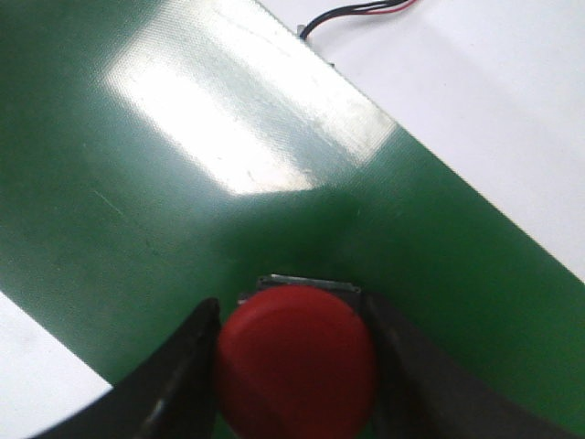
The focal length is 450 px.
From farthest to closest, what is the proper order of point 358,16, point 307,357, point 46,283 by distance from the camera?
point 358,16 → point 46,283 → point 307,357

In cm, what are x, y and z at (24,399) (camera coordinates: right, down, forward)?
(-14.3, 10.2, 24.4)

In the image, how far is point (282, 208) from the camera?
17.5cm

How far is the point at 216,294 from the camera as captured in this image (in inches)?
6.87

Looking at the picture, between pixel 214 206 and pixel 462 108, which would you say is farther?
pixel 462 108

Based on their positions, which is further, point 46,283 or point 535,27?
point 535,27

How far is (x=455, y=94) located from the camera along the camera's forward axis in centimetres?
24.8

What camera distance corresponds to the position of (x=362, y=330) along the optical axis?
9.6cm

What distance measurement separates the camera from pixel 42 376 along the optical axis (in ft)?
0.800

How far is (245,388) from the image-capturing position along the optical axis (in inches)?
3.55

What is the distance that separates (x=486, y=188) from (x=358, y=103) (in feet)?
0.373

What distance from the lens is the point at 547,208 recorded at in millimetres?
249

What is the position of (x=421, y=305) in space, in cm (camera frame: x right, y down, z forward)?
(5.1, 3.7, 17.5)

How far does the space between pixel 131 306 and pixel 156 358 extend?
3.83 inches

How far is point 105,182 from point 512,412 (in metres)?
0.154

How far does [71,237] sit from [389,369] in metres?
0.135

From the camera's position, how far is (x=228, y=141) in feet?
0.572

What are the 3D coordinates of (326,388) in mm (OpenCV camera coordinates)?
(7, 35, 90)

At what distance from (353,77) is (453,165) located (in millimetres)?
73

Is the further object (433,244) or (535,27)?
(535,27)

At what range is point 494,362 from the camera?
0.176 metres

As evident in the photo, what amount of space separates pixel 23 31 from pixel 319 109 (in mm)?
117

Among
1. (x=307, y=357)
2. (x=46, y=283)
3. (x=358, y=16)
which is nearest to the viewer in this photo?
(x=307, y=357)
